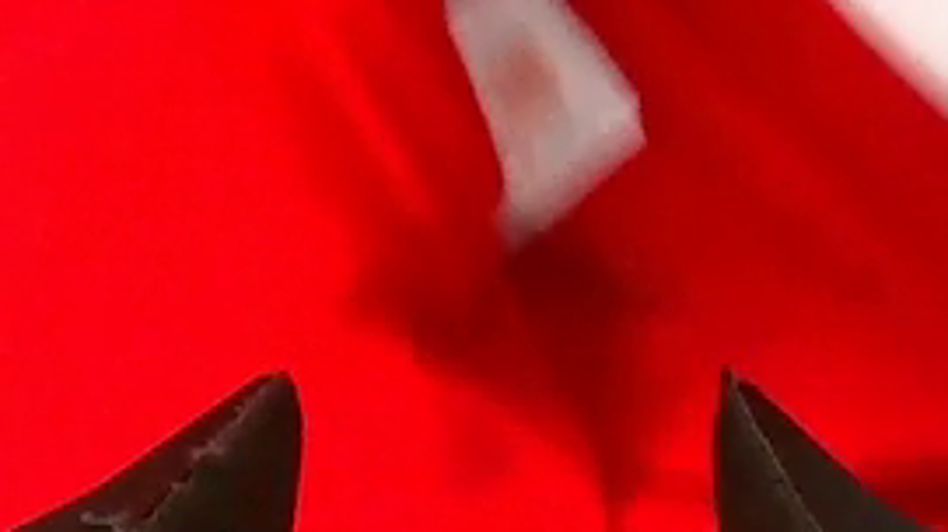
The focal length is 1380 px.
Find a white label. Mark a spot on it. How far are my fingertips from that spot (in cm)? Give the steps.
Where the fingertips would meet: pixel (501, 411), depth ≈ 14.9 cm
White label: pixel (543, 89), depth ≈ 15.9 cm
Ahead = object depth - fingertip depth = 15.9 - 14.9 = 1.0 cm
Right of the fingertips ≈ 0.4 cm
Down from the fingertips ≈ -3.6 cm
Straight-line distance = sqrt(ahead^2 + right^2 + down^2) = sqrt(1.0^2 + 0.4^2 + (-3.6)^2) = 3.8 cm
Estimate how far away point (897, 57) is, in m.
0.154
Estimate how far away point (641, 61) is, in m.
0.154
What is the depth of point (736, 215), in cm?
15.9
